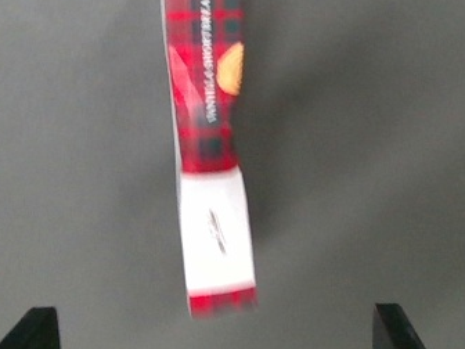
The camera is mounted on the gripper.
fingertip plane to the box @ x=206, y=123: 14 cm.
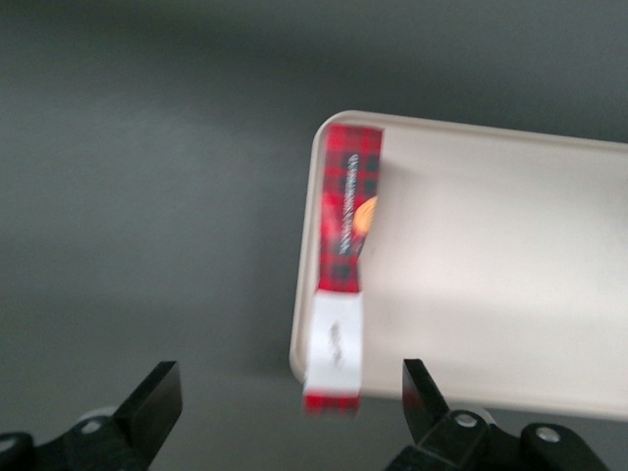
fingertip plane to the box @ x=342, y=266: 11 cm.
